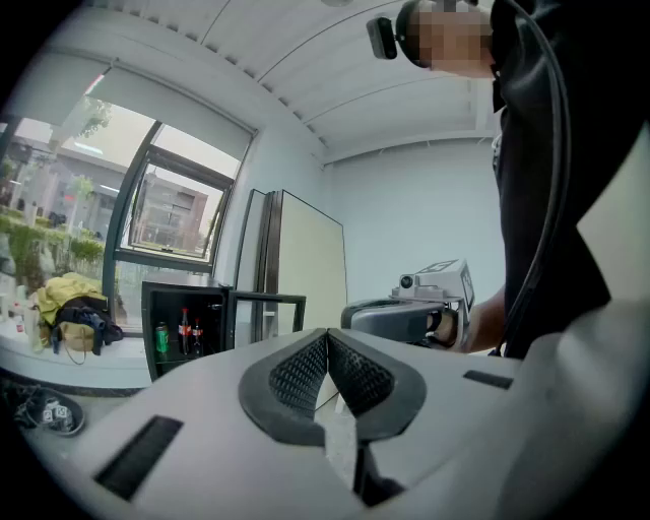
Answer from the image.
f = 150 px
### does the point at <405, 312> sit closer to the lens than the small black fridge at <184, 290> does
yep

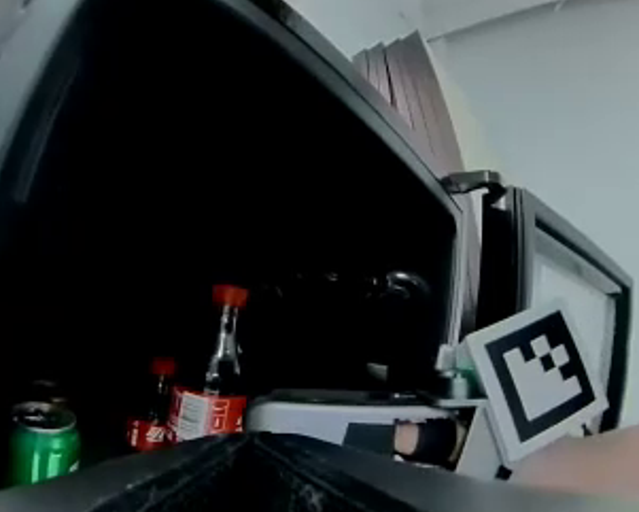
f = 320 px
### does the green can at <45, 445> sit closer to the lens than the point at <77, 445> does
yep

